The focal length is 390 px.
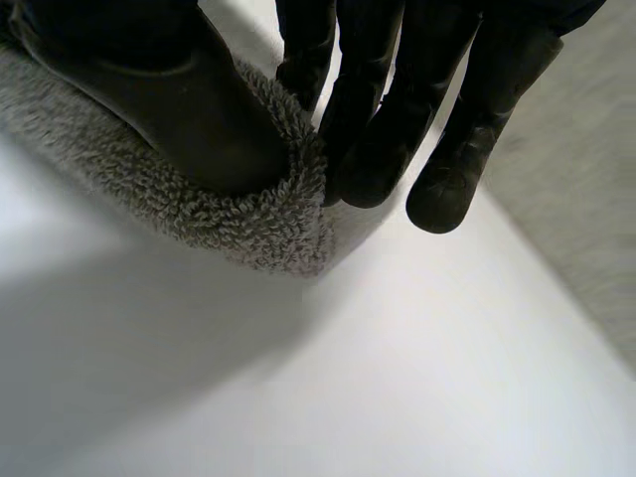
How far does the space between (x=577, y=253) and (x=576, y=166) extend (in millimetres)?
126

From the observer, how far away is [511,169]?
585mm

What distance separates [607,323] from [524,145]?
11.18 inches

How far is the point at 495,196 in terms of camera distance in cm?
60.6

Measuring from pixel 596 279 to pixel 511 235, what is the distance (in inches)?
5.52

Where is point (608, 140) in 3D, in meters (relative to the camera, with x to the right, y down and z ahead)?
(0.389, -0.125, 0.512)

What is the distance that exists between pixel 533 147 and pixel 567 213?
0.349 ft

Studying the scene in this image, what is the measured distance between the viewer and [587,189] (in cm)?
53.6

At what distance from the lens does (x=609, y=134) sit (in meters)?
0.510

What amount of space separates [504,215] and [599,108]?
0.180m

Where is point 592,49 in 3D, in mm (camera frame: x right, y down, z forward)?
(359, -240, 500)

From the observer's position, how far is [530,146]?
564 mm

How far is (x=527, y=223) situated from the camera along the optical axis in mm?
589

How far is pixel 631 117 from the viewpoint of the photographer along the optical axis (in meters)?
0.494

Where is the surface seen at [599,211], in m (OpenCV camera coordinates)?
(0.393, -0.033, 0.535)

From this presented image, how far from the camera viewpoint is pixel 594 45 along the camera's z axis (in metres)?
0.498

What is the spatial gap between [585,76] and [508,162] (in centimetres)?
14.2

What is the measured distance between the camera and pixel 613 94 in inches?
19.65
